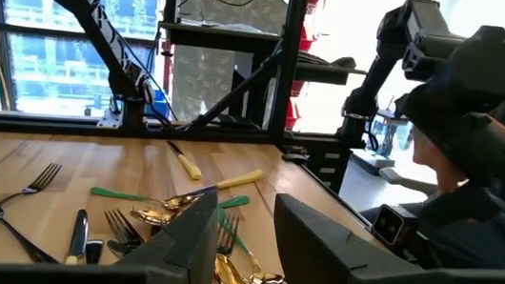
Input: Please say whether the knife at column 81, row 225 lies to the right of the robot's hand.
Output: No.
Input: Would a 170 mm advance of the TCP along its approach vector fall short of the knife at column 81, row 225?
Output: Yes.
